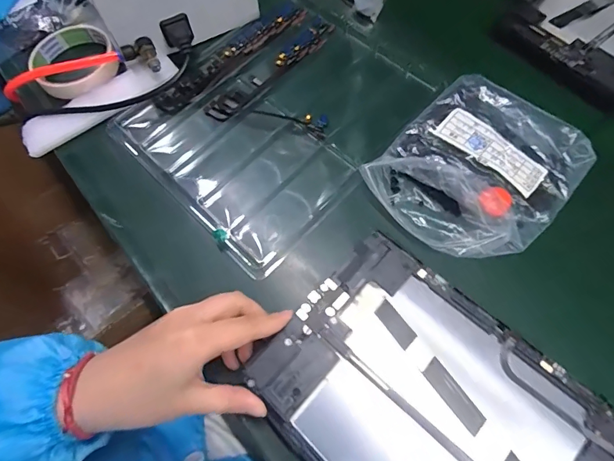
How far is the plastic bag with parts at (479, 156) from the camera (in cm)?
35.9
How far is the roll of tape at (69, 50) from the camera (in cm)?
42.8
